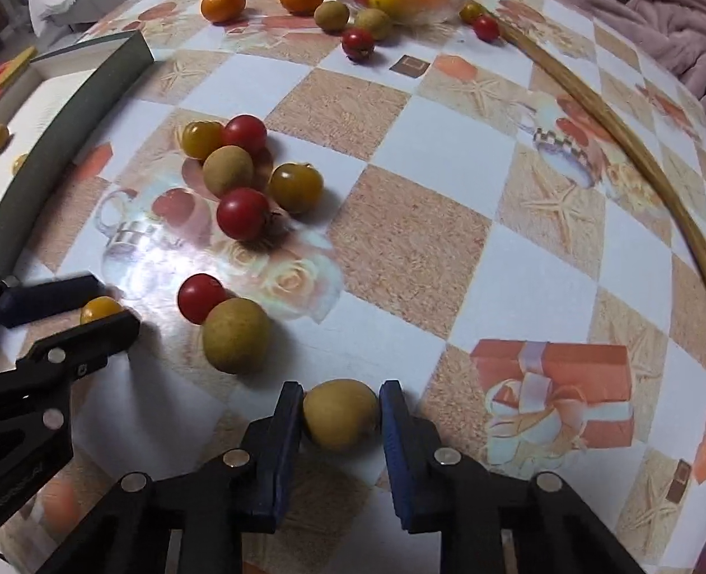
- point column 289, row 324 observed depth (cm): 13.5
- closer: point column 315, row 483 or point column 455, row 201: point column 315, row 483
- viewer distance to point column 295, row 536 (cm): 10.7
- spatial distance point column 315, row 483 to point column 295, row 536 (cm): 2.5
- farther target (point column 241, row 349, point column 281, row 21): point column 281, row 21
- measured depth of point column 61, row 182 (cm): 16.2
